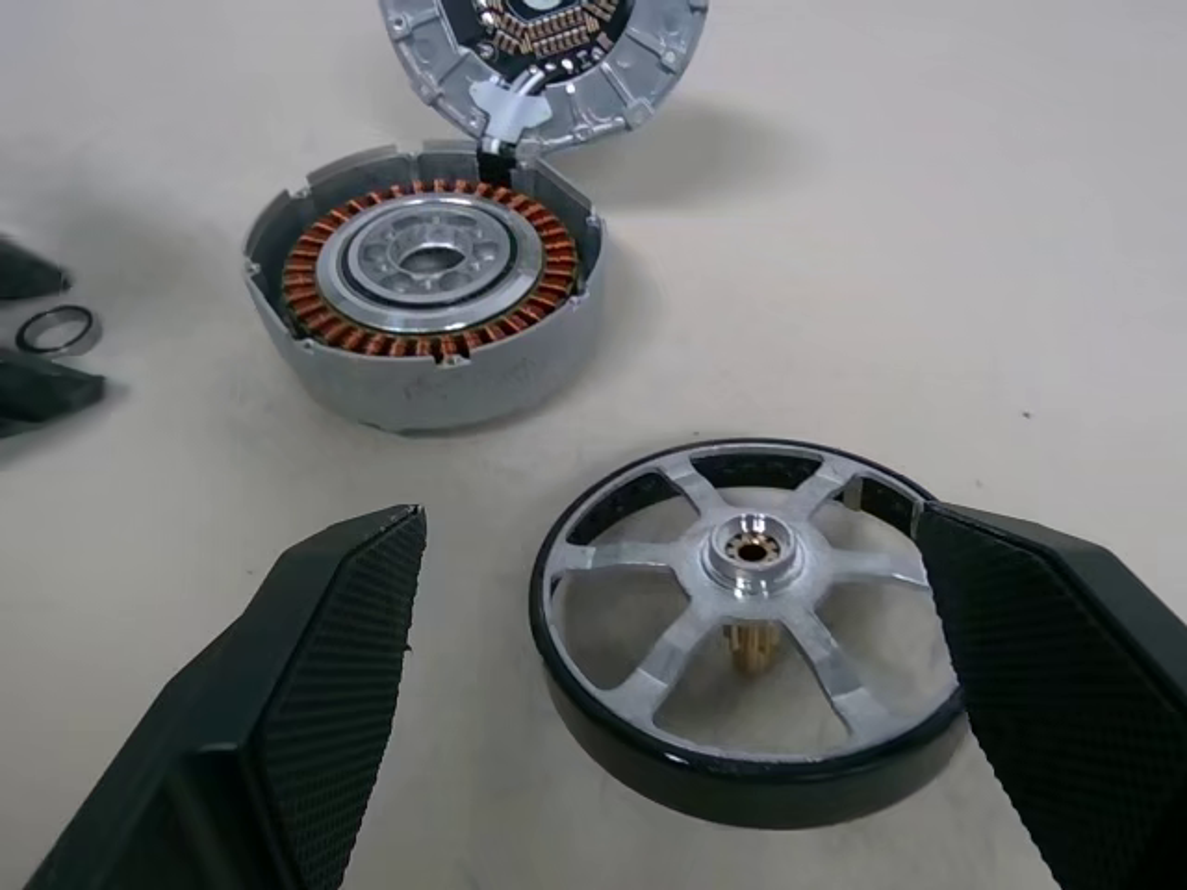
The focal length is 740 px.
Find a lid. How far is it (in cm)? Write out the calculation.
Pixel: (533, 75)
Edges: (410, 79), (677, 79)
Size in pixels = 677 - 410 = 267 px
Physical size ≈ 7.7 cm
Distance from the camera = focal length · physical size / size in pixels = 740 · 7.7 / 267 = 21.3 cm
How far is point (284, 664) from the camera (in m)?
0.062
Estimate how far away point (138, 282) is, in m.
0.224
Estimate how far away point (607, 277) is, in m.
0.227
